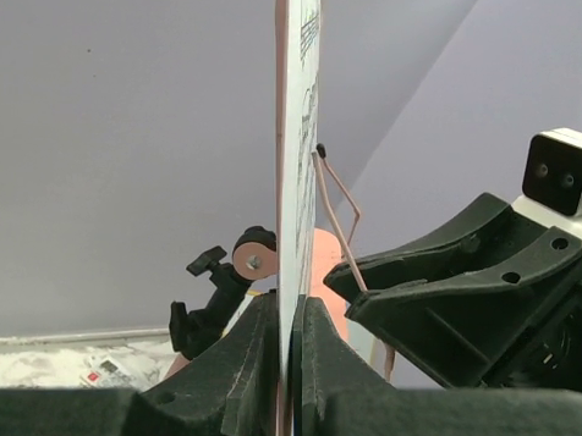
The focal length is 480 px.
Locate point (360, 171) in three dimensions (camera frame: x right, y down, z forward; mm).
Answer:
(150, -99, 1039)

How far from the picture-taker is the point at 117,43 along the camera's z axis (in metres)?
0.59

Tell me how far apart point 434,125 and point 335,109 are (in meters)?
0.21

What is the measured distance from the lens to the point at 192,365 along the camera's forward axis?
0.292 feet

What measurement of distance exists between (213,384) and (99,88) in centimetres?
60.8

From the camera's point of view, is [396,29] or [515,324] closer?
[515,324]

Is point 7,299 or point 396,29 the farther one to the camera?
point 396,29

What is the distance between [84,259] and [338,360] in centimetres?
76.7

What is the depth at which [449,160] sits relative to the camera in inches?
35.58

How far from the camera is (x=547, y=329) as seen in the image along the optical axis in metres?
0.23

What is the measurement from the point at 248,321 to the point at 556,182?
0.22m

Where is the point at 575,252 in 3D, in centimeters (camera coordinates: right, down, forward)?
(13.6, 1.6, 22.1)

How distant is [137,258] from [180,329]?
0.53 meters

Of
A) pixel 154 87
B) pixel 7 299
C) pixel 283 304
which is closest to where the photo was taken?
pixel 283 304

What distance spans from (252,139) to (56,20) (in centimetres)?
33.8

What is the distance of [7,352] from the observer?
29.87 inches

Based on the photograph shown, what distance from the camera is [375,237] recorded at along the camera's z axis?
1.01 metres

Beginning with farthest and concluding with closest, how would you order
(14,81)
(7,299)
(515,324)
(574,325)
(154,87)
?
(7,299) → (154,87) → (14,81) → (574,325) → (515,324)

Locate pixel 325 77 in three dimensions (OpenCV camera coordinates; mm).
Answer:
(59, -236, 818)

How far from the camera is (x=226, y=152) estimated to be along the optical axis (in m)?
0.79

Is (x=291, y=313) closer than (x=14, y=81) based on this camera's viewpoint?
Yes

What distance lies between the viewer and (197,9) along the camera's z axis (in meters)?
0.61

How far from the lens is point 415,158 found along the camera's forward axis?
95.7 cm
